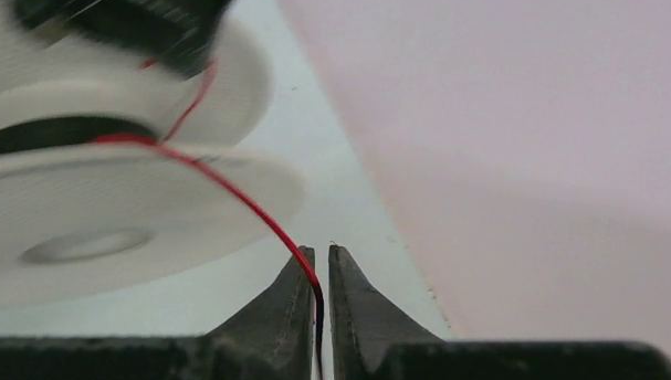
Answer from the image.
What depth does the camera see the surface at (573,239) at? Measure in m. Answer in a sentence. The camera is 0.608 meters from the surface at (573,239).
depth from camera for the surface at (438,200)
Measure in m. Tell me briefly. About 0.687 meters.
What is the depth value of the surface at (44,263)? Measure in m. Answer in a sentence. Its depth is about 0.208 meters.
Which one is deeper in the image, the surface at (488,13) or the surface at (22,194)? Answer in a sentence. That would be the surface at (488,13).
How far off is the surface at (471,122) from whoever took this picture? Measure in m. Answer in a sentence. I'd say 0.637 meters.
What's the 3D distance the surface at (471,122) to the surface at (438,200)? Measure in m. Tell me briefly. About 0.121 meters apart.
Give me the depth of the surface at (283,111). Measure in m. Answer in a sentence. The surface at (283,111) sits about 0.624 meters away.
